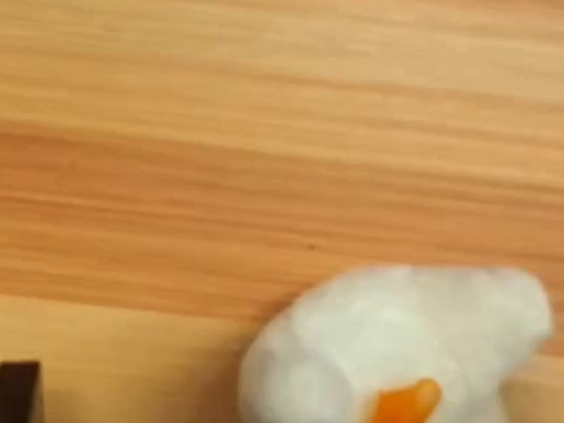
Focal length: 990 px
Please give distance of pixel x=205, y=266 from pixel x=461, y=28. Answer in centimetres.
6.6 centimetres
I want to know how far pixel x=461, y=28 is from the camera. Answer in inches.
7.7 inches
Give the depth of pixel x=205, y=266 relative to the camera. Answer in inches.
7.3 inches
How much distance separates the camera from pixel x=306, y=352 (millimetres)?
164 millimetres
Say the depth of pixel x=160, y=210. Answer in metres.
0.186 metres
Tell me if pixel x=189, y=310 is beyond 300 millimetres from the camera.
No
